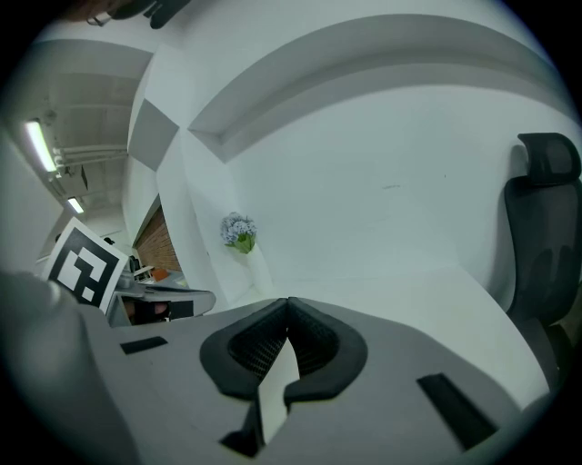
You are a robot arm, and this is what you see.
what is the distance from camera to the surface at (165,249) minus the distance to the surface at (184,296)
Report lengths in m.
1.098 metres
Do you think the surface at (403,306) or the surface at (188,150) is closer to the camera?
the surface at (403,306)
Estimate, in the real 3D scene, the distance from the surface at (184,296) to the surface at (402,137). Report lengths in m.
0.561 metres
What's the camera depth reading for the surface at (402,137)? Report lengths in m.
0.272 metres
How far away does the surface at (349,196) sit from the point where this was shot? Report lengths in m.
0.379 metres
If I'm looking through this camera, how far away is the surface at (251,292)? Report lengths in m.
0.520 metres
